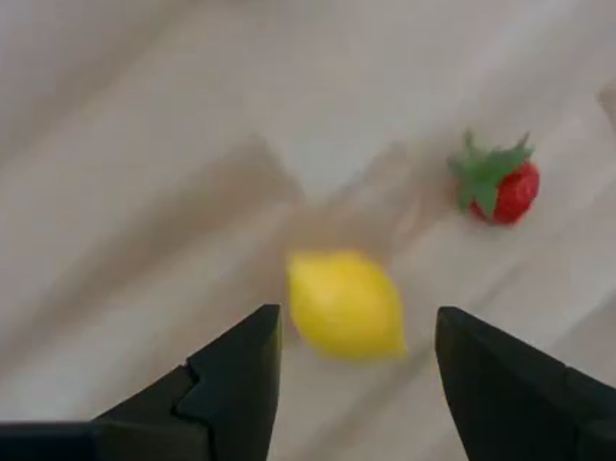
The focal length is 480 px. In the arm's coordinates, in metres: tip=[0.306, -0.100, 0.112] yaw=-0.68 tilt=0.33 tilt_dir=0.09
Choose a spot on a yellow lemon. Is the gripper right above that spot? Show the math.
Yellow lemon: at (346, 305)
Spot straight below the gripper: (278, 252)
Error right in the picture ≈ 0.022 m
Error up in the picture ≈ -0.018 m
Picture right, in the arm's axes = (cos(yaw), sin(yaw)) = (cos(-0.68), sin(-0.68)) = (0.778, -0.629)
Picture up, in the arm's axes = (-sin(yaw), cos(yaw)) = (0.629, 0.778)
Move = error right × picture right + error up × picture up = 0.022 × (0.778, -0.629) + (-0.018) × (0.629, 0.778) = (0.006, -0.028) m
Target = tip + move = (0.306, -0.100) + (0.006, -0.028) = (0.312, -0.128) m
Length of the move = √(0.006² + (-0.028)²) = 0.029 m
Lined up (within 0.02 m)? 0.029 ≥ 0.02, so no
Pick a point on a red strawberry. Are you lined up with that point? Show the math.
Red strawberry: at (499, 183)
Spot straight below the gripper: (278, 252)
Error right in the picture ≈ 0.097 m
Error up in the picture ≈ 0.033 m
Picture right, in the arm's axes = (cos(yaw), sin(yaw)) = (cos(-0.68), sin(-0.68)) = (0.778, -0.629)
Picture up, in the arm's axes = (-sin(yaw), cos(yaw)) = (0.629, 0.778)
Move = error right × picture right + error up × picture up = 0.097 × (0.778, -0.629) + 0.033 × (0.629, 0.778) = (0.096, -0.035) m
Target = tip + move = (0.306, -0.100) + (0.096, -0.035) = (0.402, -0.135) m
Length of the move = √(0.096² + (-0.035)²) = 0.102 m
Lined up (within 0.02 m)? 0.102 ≥ 0.02, so no
